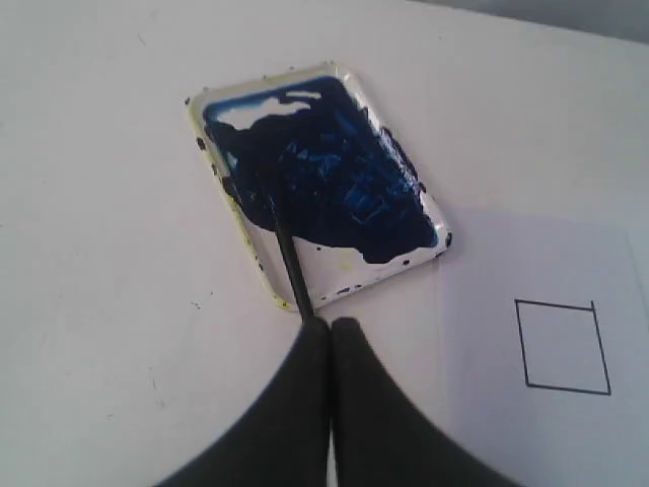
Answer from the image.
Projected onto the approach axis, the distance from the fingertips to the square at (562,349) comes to 11 in.
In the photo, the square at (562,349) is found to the right of the gripper.
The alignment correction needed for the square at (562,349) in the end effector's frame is 8 in right and 8 in down.
